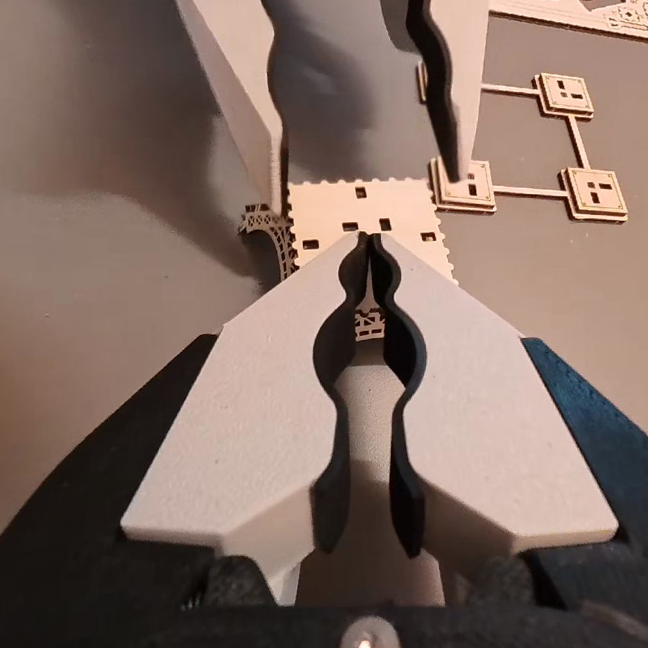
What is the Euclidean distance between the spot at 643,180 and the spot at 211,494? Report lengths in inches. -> Approximately 9.2 inches.
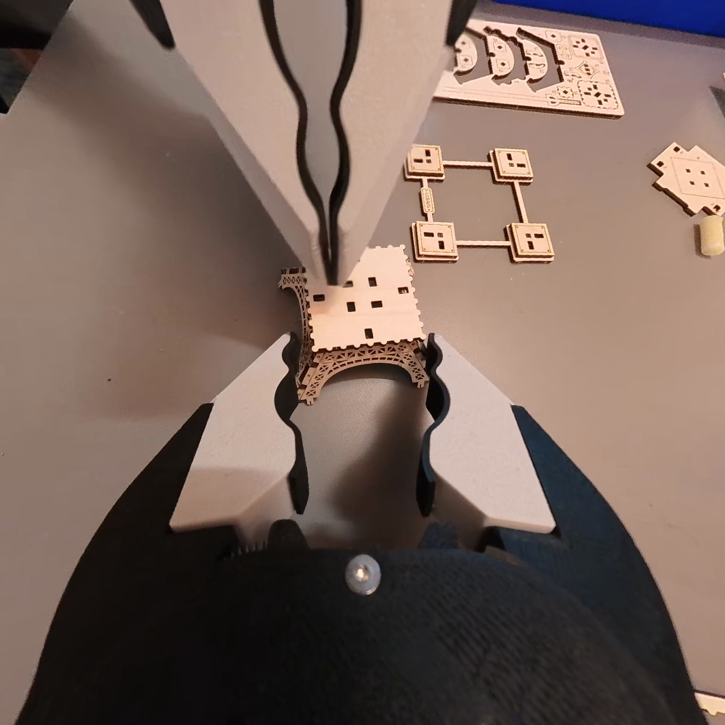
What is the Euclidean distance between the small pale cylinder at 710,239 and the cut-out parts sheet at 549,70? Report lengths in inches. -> Approximately 6.7 inches.
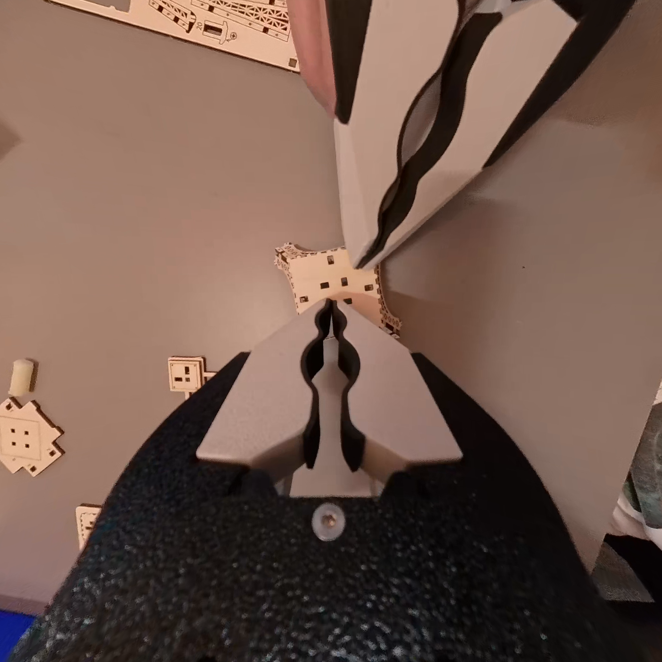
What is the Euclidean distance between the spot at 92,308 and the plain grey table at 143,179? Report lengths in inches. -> Approximately 3.8 inches.
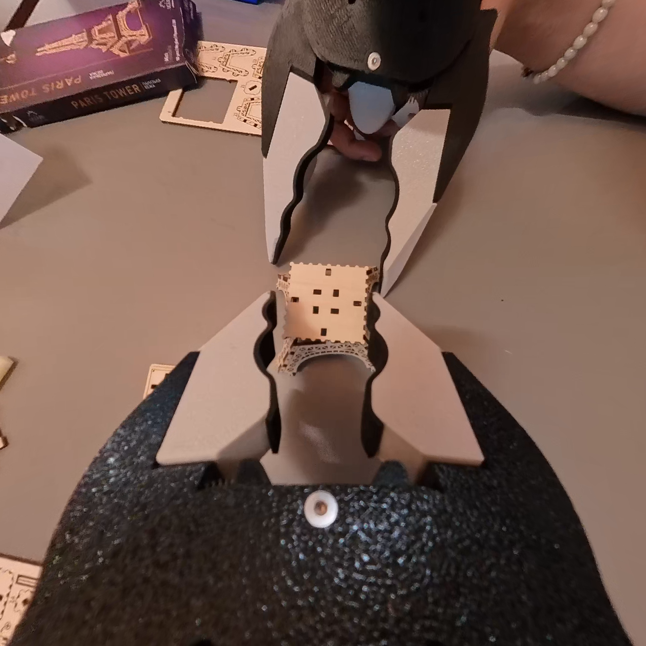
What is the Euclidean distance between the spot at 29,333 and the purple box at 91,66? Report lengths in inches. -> Approximately 8.9 inches.
